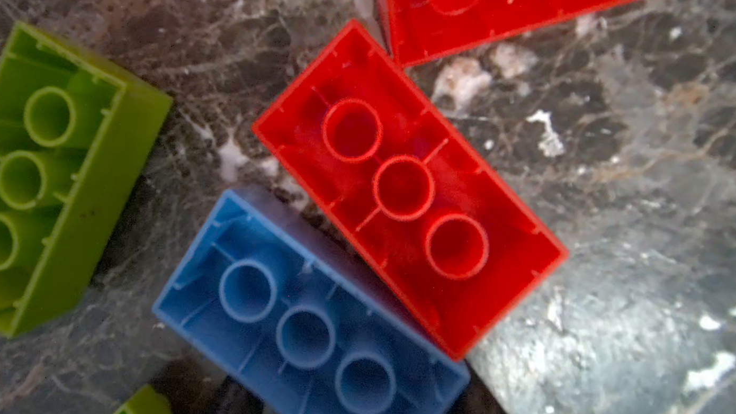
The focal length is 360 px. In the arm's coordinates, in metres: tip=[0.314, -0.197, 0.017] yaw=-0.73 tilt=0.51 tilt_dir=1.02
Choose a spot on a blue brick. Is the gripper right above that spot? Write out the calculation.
Blue brick: at (271, 300)
Where the gripper would land: (344, 371)
Gap right in the image: about -0.015 m
Gap up in the image: about 0.021 m
Image right, in the arm's axes = (cos(yaw), sin(yaw)) = (cos(-0.73), sin(-0.73)) = (0.745, -0.667)
Image up, in the arm's axes = (-sin(yaw), cos(yaw)) = (0.667, 0.745)
Move = gap right * image right + gap up * image up = -0.015 * (0.745, -0.667) + 0.021 * (0.667, 0.745) = (0.003, 0.026) m
Target = tip + move = (0.314, -0.197) + (0.003, 0.026) = (0.317, -0.171) m
Distance to move = sqrt(0.003^2 + 0.026^2) = 0.026 m
Lined up (within 0.02 m)? 0.026 >= 0.02, so no
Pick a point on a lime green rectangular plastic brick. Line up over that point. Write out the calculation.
Lime green rectangular plastic brick: at (59, 140)
Where the gripper would land: (344, 371)
Gap right in the image: about -0.066 m
Gap up in the image: about 0.056 m
Image right, in the arm's axes = (cos(yaw), sin(yaw)) = (cos(-0.73), sin(-0.73)) = (0.745, -0.667)
Image up, in the arm's axes = (-sin(yaw), cos(yaw)) = (0.667, 0.745)
Move = gap right * image right + gap up * image up = -0.066 * (0.745, -0.667) + 0.056 * (0.667, 0.745) = (-0.012, 0.086) m
Target = tip + move = (0.314, -0.197) + (-0.012, 0.086) = (0.302, -0.111) m
Distance to move = sqrt((-0.012)^2 + 0.086^2) = 0.087 m
Lined up before the move (within 0.02 m)? 0.087 >= 0.02, so no
